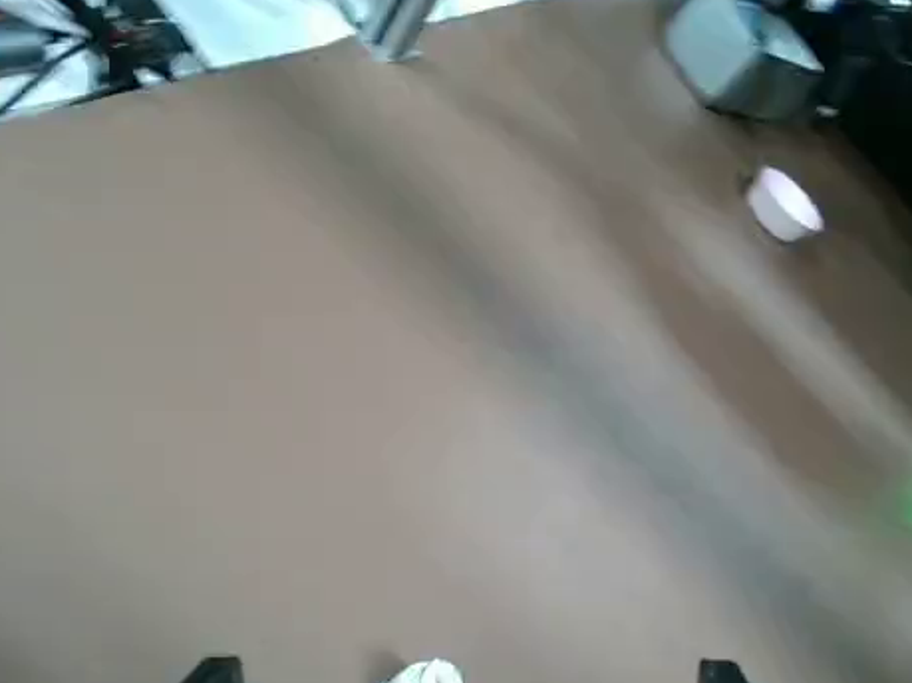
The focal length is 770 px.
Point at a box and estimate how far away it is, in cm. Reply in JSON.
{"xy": [740, 58], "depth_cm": 117.8}
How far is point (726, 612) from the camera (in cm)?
65.7
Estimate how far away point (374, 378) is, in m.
0.56
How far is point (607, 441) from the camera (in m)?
0.67
